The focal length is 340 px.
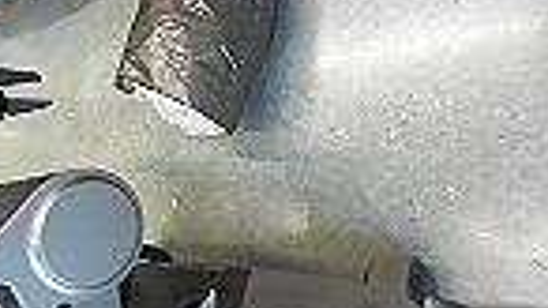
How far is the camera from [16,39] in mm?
1375

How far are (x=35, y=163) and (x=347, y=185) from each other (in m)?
1.194

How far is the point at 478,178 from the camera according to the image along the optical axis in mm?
474

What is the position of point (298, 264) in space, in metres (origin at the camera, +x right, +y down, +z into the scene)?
(0.045, 0.203, 0.621)

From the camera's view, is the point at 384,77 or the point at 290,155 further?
the point at 290,155

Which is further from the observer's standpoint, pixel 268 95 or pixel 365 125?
pixel 268 95

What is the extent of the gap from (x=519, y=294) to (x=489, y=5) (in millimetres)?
396

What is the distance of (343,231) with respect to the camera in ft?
1.890

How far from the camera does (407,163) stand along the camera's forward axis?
1.724ft

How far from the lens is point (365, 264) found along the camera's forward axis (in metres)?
0.552

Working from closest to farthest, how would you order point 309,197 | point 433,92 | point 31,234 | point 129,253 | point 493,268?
point 31,234
point 129,253
point 493,268
point 433,92
point 309,197

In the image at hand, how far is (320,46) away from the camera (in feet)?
2.007

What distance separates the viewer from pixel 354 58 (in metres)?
0.580

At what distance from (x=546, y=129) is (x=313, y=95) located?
1.119ft

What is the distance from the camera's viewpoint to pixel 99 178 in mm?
378

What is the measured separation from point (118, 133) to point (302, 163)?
23.32 inches

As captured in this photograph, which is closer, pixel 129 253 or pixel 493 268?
pixel 129 253

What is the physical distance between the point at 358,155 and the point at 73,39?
3.432ft

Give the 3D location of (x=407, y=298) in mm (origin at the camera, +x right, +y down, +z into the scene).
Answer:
(143, 156, 366)

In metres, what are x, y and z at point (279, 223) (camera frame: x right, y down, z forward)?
(0.011, 0.133, 0.647)

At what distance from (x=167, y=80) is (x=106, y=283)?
0.289 m

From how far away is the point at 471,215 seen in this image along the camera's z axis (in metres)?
0.476

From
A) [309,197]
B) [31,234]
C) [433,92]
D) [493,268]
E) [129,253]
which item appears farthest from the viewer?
[309,197]
